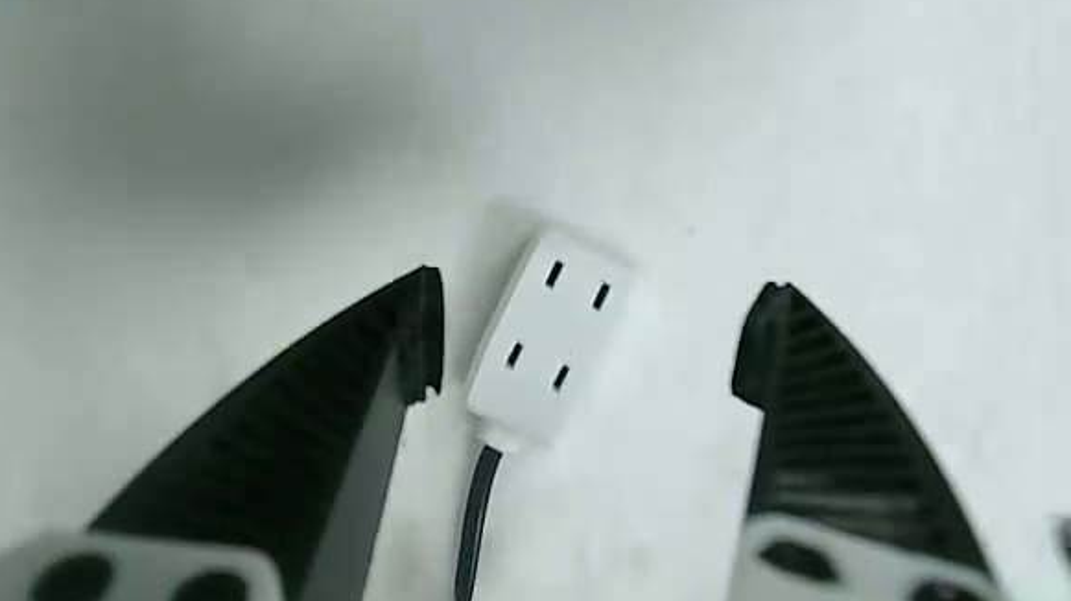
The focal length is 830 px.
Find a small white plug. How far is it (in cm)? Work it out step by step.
Pixel: (564, 299)
Opposite edges: (495, 446), (591, 245)
Size in pixels = √((591 - 495)² + (446 - 245)²) = 223 px
Real size ≈ 6.1 cm
Distance = focal length × real size / size in pixels = 830 × 6.1 / 223 = 22.7 cm
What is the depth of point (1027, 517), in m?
0.210
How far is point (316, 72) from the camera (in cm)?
25.3
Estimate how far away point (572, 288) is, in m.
0.228
